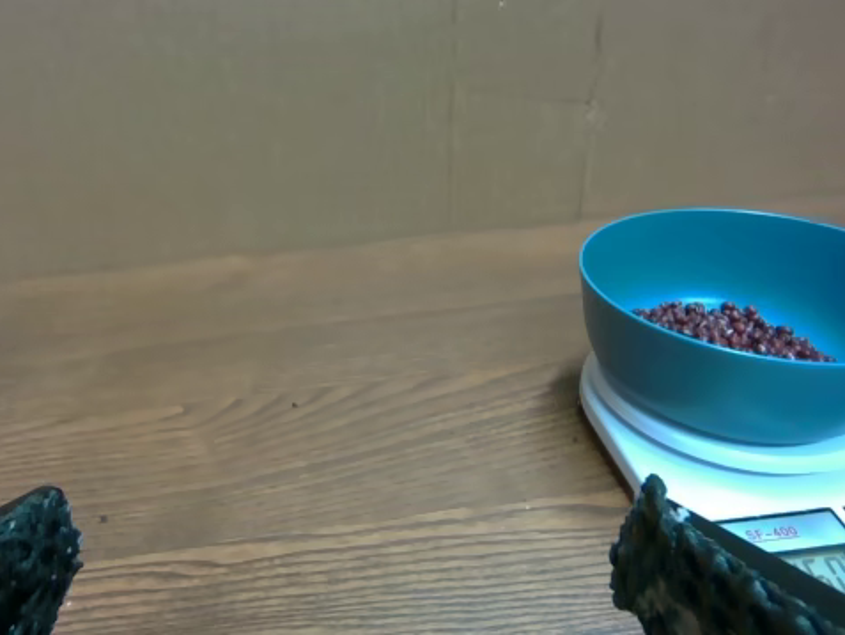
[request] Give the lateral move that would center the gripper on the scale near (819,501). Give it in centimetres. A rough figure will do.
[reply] Right: 22 cm.
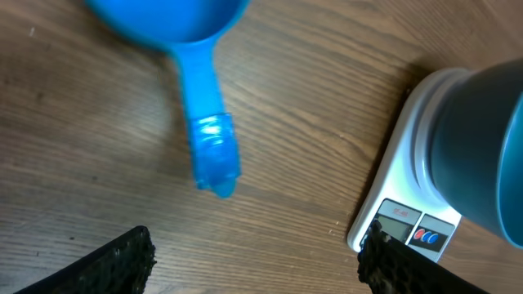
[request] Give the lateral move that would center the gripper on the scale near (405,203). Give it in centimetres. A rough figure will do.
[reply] Right: 15 cm.
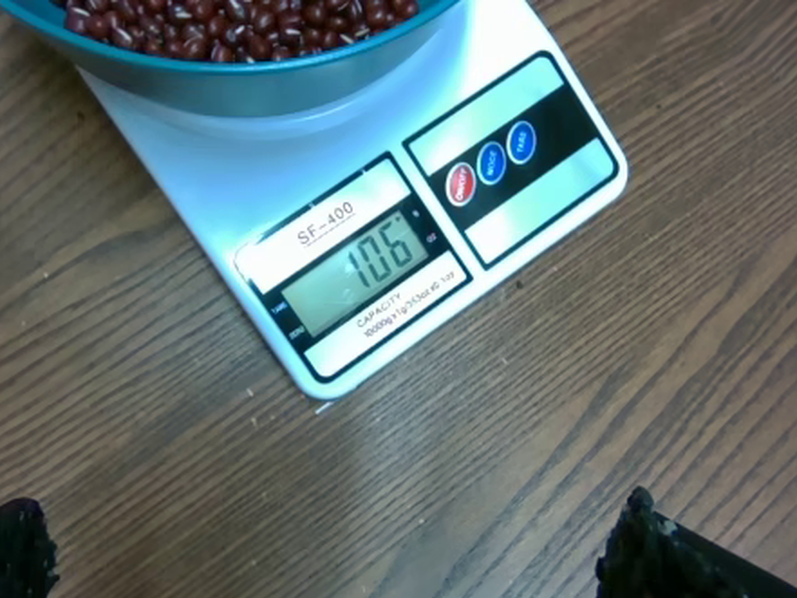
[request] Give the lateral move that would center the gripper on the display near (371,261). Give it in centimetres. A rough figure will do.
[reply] Right: 1 cm.
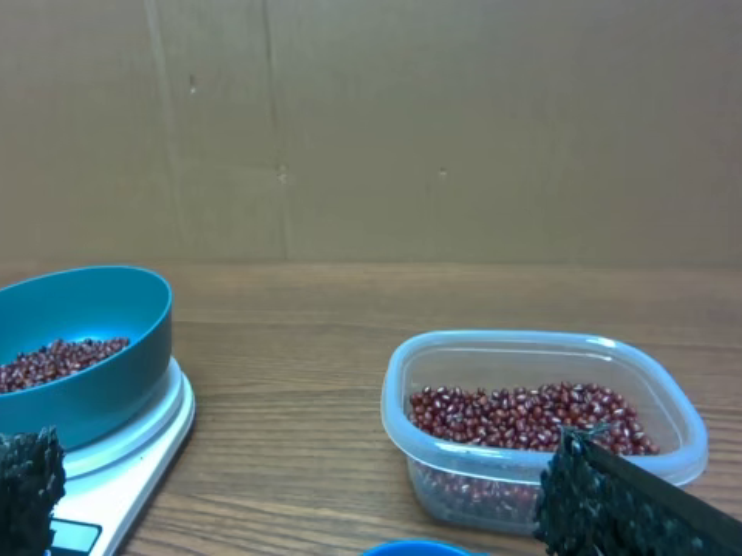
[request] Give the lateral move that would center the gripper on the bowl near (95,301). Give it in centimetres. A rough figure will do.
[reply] Left: 18 cm.
